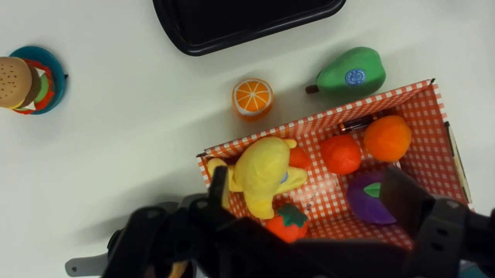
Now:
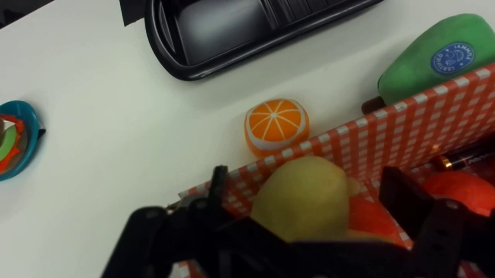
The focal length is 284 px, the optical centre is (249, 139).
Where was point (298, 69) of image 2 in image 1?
[269, 53]
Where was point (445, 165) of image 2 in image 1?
[342, 129]
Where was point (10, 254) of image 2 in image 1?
[60, 166]
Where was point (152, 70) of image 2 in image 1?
[156, 35]
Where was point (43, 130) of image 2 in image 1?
[66, 76]
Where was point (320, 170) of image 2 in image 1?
[278, 145]
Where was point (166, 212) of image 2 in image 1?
on the gripper
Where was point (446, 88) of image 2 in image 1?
[341, 109]
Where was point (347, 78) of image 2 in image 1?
[300, 65]
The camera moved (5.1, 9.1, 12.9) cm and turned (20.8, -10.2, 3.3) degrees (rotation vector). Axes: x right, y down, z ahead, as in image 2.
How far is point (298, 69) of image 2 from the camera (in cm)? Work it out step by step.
Same point in image 1: (269, 53)
Lens distortion: small
With the camera's turn undone = (269, 53) rotated by (-20.8, 10.2, -3.3) degrees = (318, 156)
Parallax in y = 156 − 69 = 87 px
Pixels from centre = 156 − 139 = 17 px
Depth = (focal length × move down − pixels from centre × move ahead) ÷ parallax = (284 × 9.1 − 17 × 12.9) ÷ 87 = (2584.4 − 219.3) ÷ 87 = 2365.1 ÷ 87 = 27.2 cm
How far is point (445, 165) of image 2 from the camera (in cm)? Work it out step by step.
Same point in image 1: (342, 129)
Lens distortion: small
With the camera's turn undone = (342, 129) rotated by (-20.8, 10.2, -3.3) degrees = (412, 232)
Parallax in y = 232 − 165 = 67 px
Pixels from centre = 232 − 139 = 93 px
Depth = (focal length × move down − pixels from centre × move ahead) ÷ parallax = (284 × 9.1 − 93 × 12.9) ÷ 67 = (2584.4 − 1199.7) ÷ 67 = 1384.7 ÷ 67 = 20.7 cm
